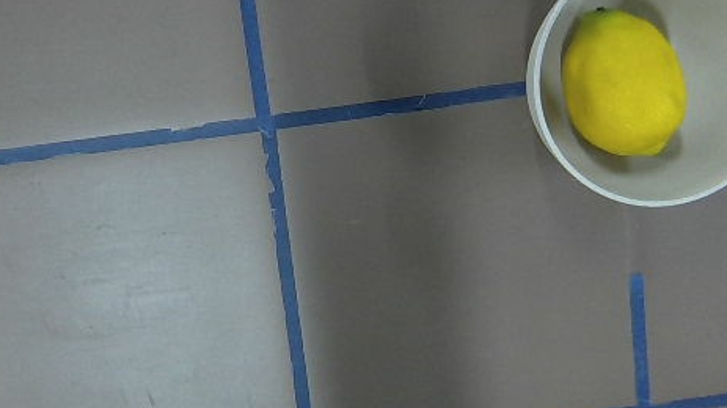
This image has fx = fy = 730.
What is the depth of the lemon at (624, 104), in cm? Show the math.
Physical size ≈ 8.7 cm
Endpoints: (624, 11), (624, 156)
Size in the image = 156 − 11 = 145 px
Distance = focal length × physical size ÷ size in the image = 730 × 8.7 ÷ 145 = 43.8 cm
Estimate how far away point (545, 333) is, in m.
0.510
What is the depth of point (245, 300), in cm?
50.1
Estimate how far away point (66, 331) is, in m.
0.502
